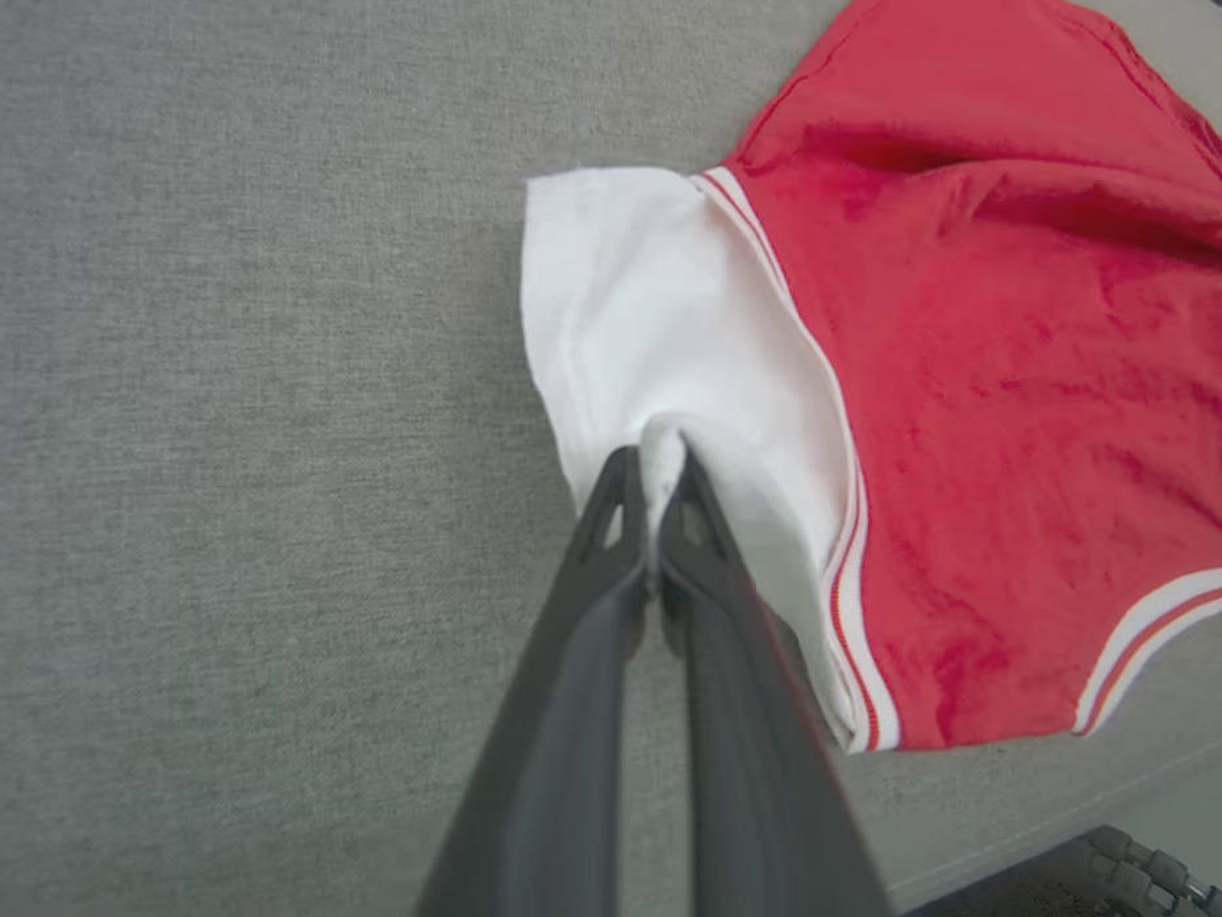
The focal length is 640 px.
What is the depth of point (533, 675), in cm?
6.5
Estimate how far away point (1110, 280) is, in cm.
24.9
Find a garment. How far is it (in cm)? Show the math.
Pixel: (995, 333)
Edge pixels: (809, 54), (1135, 675)
Apparent size = sqrt((1135 - 809)^2 + (675 - 54)^2) = 701 px
Physical size: about 24.0 cm
Distance = focal length * physical size / apparent size = 640 * 24.0 / 701 = 21.9 cm
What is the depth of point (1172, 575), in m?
0.22
